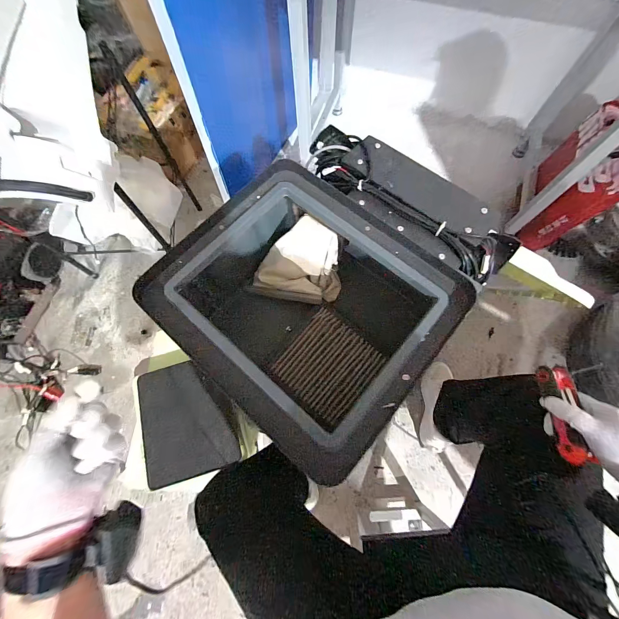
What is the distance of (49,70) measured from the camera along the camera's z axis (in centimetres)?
54.6

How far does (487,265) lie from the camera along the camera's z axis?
0.448 m

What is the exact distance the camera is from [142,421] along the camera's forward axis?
34.66 inches

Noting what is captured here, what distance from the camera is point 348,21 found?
1.111 meters

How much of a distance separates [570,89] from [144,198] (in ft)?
5.051

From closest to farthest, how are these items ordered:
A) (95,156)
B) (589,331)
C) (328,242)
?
(328,242)
(95,156)
(589,331)

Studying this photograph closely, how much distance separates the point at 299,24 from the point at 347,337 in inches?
32.24

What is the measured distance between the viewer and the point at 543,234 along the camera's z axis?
100.8 centimetres

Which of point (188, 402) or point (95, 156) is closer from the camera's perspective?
point (95, 156)

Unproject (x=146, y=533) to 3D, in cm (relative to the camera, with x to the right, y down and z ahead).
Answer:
(-47.2, 65.2, 81.2)

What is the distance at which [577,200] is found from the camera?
2.860ft

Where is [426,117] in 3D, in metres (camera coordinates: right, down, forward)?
(0.573, -0.944, 1.373)

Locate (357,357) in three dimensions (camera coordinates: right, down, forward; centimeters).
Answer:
(9.6, 9.6, 55.4)

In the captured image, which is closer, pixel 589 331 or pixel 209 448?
pixel 209 448

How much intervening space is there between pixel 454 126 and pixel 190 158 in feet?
4.082

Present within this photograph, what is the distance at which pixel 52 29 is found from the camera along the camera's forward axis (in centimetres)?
54.5

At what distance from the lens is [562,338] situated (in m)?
0.983

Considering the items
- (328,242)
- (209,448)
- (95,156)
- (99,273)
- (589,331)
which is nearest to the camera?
(328,242)

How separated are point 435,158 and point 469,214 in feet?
3.405

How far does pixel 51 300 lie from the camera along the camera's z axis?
1.060m

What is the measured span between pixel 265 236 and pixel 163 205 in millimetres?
463

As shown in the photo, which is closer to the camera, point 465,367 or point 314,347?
point 314,347

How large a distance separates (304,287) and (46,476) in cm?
45.4
